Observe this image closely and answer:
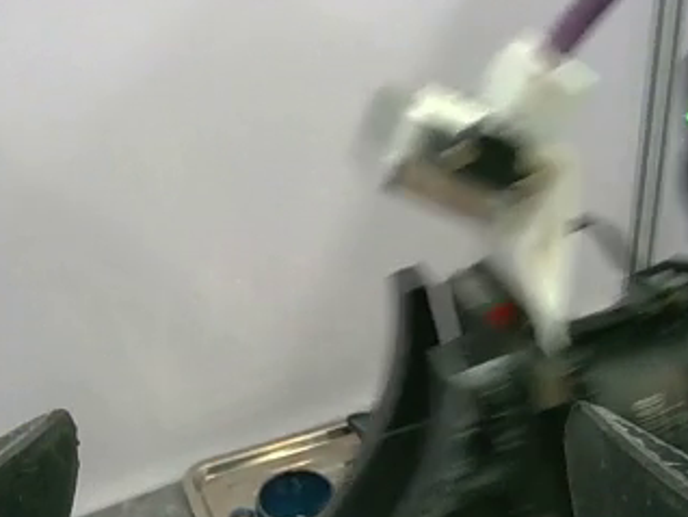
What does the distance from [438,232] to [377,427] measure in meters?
0.75

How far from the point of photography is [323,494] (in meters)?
0.79

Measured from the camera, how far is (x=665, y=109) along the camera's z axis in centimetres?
109.9

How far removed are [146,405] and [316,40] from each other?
0.41 meters

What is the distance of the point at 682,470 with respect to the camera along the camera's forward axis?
11.4 centimetres

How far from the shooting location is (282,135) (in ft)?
2.85

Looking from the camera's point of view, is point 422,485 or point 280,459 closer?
point 422,485

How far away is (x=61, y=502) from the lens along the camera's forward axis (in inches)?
5.43

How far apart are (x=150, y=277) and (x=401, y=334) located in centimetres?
61.4

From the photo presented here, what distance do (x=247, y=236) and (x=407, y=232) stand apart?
0.20 meters

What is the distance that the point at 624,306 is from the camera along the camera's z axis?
24.8 cm

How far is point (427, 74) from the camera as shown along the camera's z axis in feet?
3.06

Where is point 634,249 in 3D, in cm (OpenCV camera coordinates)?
(40.4, -1.1, 118.9)

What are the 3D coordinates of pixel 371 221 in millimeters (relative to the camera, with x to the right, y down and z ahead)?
(30, -40, 956)

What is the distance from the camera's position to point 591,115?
1071mm

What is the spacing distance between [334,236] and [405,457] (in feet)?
2.21

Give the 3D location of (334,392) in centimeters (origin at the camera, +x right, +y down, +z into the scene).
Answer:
(-1.2, 16.1, 100.9)

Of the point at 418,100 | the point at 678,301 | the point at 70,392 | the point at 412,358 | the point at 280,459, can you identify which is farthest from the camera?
the point at 280,459

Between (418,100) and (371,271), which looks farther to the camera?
(371,271)

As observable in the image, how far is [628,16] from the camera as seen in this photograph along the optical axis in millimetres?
1046

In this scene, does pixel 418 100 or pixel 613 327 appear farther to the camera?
pixel 613 327

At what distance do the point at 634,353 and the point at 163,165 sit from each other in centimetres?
64.1

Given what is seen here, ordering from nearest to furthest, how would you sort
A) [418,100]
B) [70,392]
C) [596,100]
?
[418,100], [70,392], [596,100]
